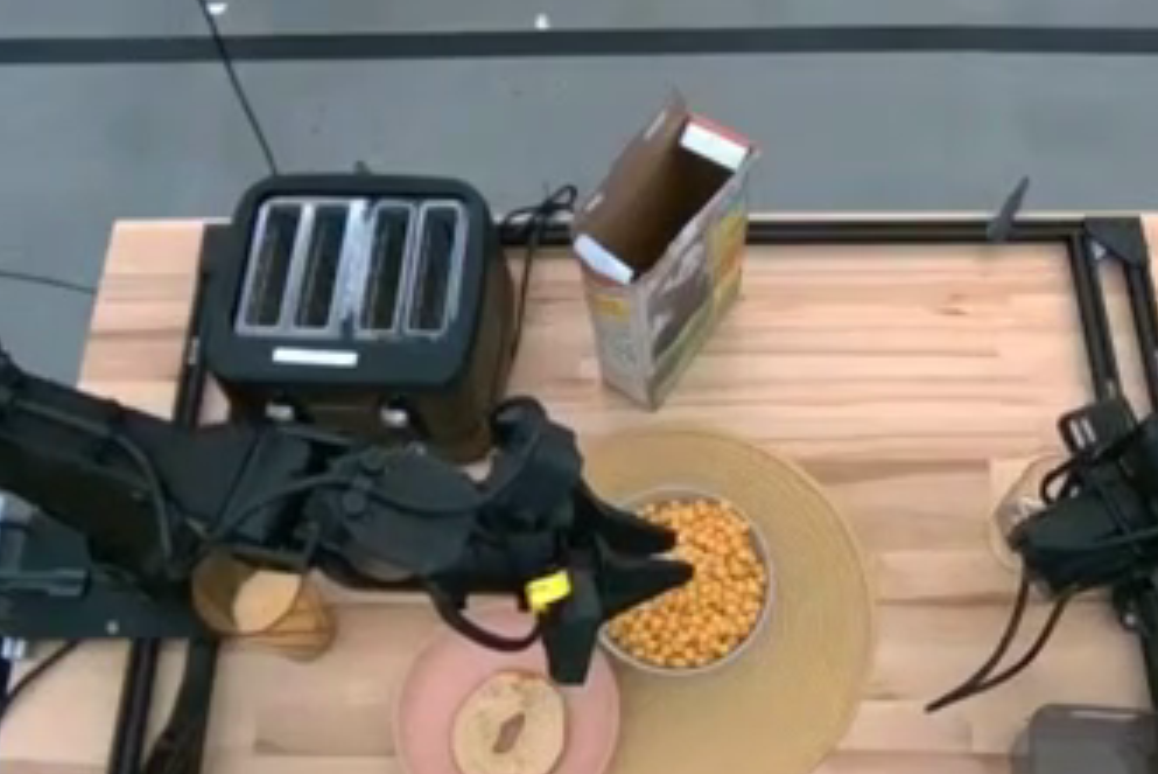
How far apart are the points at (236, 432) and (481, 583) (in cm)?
16.0
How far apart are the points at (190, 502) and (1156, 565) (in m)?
0.68
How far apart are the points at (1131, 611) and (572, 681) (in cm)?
47.2
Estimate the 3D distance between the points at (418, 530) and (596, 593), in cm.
10.1
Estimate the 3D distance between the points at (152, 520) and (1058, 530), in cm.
68.9
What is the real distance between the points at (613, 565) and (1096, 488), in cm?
33.9
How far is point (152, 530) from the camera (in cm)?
89.2
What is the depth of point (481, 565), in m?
0.63
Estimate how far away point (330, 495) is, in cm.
55.2
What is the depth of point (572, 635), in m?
0.59
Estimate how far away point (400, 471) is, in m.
0.56
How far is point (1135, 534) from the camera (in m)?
0.72
